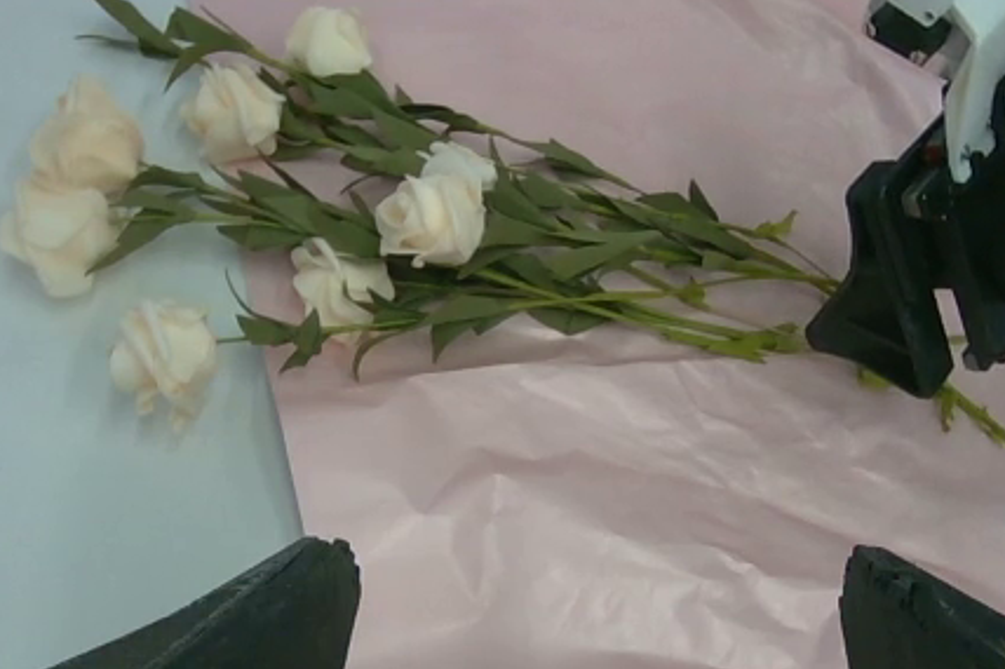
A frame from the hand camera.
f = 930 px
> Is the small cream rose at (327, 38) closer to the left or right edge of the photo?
Left.
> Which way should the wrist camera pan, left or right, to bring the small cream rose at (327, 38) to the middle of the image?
Left.
